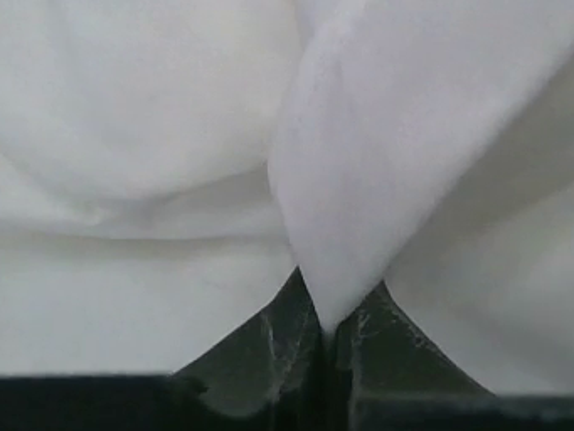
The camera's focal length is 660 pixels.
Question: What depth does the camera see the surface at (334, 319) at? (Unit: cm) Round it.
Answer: 10 centimetres

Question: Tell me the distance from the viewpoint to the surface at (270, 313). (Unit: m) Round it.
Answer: 0.10 metres

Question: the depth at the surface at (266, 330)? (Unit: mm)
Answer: 96 millimetres

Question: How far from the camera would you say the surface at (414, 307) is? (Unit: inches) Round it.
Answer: 7 inches

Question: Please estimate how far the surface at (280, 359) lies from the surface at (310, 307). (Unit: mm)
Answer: 21 millimetres

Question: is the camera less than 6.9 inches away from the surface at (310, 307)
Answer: yes

